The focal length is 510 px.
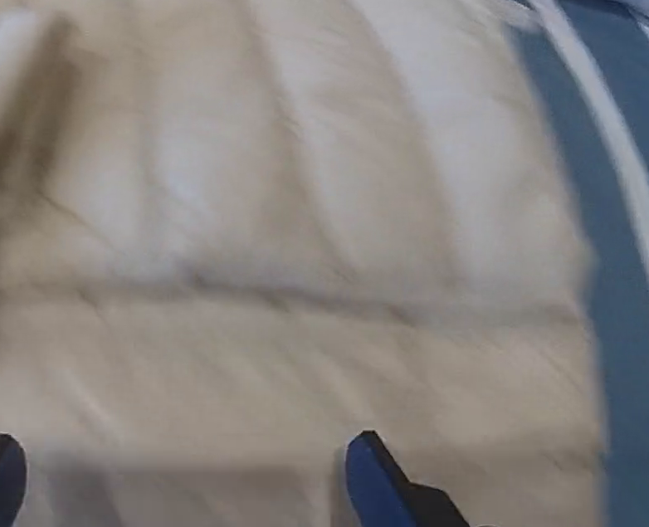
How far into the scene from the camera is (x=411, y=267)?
160 mm

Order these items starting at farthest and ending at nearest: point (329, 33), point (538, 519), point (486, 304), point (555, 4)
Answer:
point (555, 4), point (329, 33), point (486, 304), point (538, 519)

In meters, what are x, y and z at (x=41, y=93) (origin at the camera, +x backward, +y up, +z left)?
(-0.147, 0.061, 0.092)

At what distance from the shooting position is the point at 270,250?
152 mm

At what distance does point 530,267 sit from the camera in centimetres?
16.0

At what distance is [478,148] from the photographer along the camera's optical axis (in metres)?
0.166

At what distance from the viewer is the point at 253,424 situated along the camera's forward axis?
12.7cm

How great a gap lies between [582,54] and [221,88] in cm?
24.2

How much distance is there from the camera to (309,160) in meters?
0.156

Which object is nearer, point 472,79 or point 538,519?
point 538,519

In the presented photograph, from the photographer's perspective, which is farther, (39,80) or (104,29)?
(104,29)

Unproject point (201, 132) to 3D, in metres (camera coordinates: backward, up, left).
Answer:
(-0.156, 0.042, 0.038)

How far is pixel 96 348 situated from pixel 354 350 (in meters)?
0.073

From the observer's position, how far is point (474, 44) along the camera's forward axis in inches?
7.15

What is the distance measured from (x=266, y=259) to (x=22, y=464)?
0.089 meters

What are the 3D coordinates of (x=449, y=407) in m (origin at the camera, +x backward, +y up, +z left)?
(-0.143, -0.040, -0.038)

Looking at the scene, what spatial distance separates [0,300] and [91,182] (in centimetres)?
4.8

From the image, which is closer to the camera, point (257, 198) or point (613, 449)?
point (257, 198)

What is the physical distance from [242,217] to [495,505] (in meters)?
0.112

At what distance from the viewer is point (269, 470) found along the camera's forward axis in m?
0.122

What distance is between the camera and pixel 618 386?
0.186 meters

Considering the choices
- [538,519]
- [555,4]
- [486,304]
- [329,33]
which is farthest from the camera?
[555,4]

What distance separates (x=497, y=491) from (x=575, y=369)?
0.150 ft
